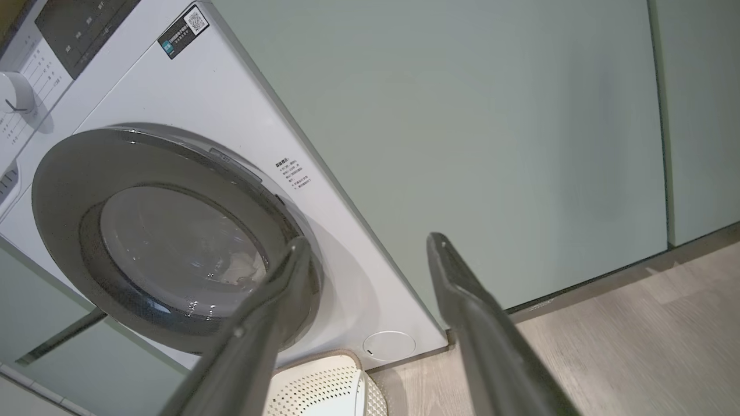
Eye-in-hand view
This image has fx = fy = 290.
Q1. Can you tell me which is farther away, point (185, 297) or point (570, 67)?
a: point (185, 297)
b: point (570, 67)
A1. a

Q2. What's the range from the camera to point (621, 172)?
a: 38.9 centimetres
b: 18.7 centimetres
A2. a

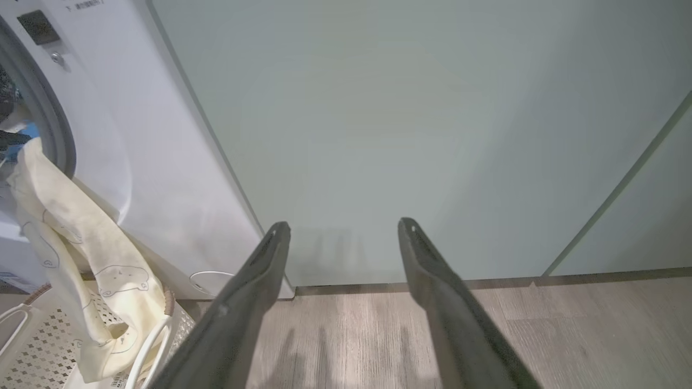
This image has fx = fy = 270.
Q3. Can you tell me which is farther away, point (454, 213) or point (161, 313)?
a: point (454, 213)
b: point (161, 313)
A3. b

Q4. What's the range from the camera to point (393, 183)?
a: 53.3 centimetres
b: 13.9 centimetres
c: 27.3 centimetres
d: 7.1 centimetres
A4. c

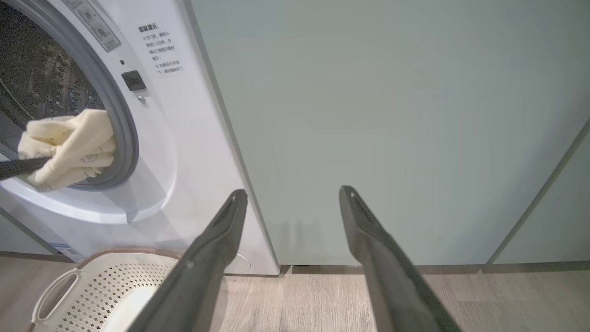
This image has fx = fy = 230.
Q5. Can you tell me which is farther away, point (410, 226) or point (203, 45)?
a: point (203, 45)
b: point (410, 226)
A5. b

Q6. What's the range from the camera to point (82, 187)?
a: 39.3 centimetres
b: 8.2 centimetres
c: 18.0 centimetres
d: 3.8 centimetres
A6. a

